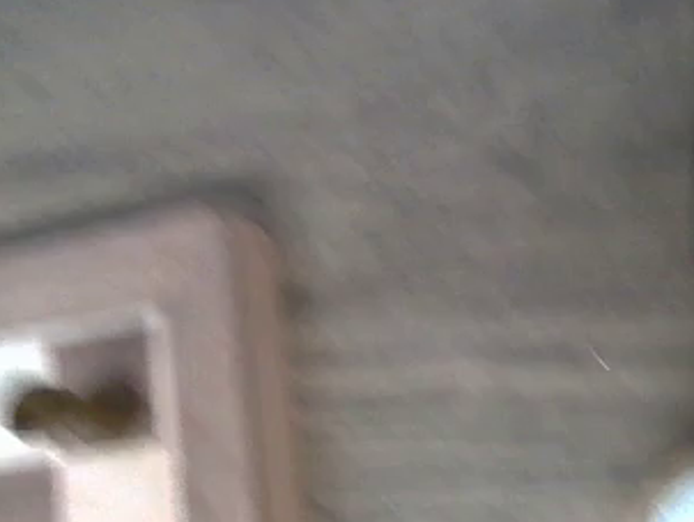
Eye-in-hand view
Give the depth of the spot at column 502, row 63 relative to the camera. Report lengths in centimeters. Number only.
23

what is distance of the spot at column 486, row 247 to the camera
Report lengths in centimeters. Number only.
22

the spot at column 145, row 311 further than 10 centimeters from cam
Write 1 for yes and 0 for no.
1

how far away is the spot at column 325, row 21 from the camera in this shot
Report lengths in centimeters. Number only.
25

